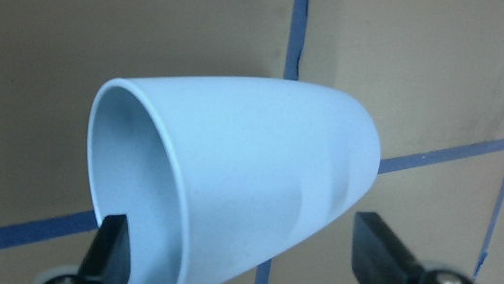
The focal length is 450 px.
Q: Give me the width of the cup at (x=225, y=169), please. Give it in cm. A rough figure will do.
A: For the cup at (x=225, y=169), the width is 7 centimeters.
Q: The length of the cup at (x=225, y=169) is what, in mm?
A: The overall length of the cup at (x=225, y=169) works out to 117 millimeters.
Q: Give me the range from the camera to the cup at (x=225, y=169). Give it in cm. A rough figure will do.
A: The cup at (x=225, y=169) lies at roughly 13 centimeters from the camera.
